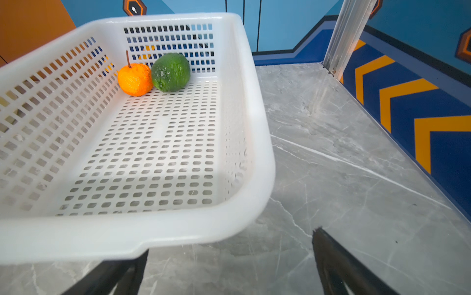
If something struck the white basket at (127, 237) on its right as seen in the photo, would the white basket at (127, 237) move toward the middle or the edge of the frame?
=> the edge
Would cropping away the left half of this picture keep the part of the white basket at (127, 237) in view?
=> no
